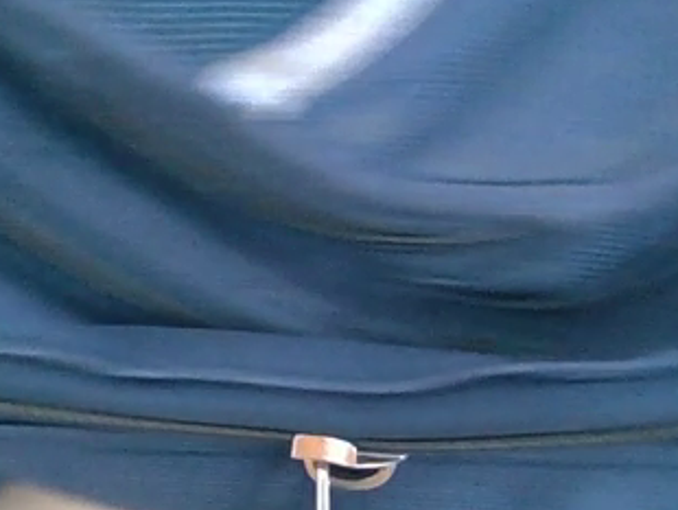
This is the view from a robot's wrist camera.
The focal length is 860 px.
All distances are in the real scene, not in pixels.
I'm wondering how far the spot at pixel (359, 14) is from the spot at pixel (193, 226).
0.036 m
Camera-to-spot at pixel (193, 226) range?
0.117 m
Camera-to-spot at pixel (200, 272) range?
0.115 m
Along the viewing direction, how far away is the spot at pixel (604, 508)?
0.123 m
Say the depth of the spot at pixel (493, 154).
0.113 m
